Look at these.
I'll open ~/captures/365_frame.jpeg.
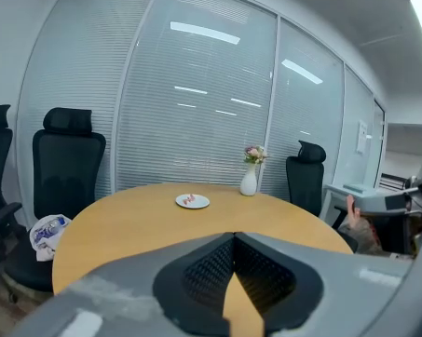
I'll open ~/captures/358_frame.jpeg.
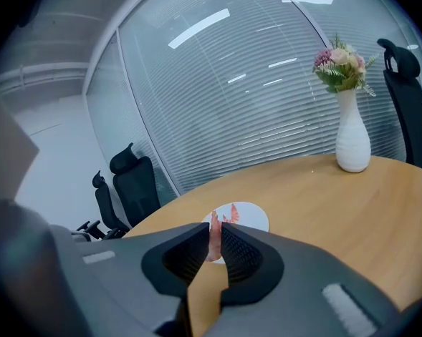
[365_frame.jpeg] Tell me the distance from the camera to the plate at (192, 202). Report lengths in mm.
About 628 millimeters.
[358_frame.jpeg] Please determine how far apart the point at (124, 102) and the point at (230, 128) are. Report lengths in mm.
It's about 837 millimeters.
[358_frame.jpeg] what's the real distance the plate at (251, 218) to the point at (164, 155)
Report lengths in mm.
They're about 668 millimeters apart.
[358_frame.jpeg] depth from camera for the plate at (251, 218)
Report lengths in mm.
About 200 millimeters from the camera.
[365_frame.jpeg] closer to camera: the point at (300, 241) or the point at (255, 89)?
The point at (300, 241) is closest.
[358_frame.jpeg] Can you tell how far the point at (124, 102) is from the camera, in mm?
Approximately 631 millimeters.
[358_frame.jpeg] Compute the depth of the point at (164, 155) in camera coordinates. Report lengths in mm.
701 millimeters, roughly.
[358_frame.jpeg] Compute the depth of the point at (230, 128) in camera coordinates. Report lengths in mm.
Depth: 475 millimeters.
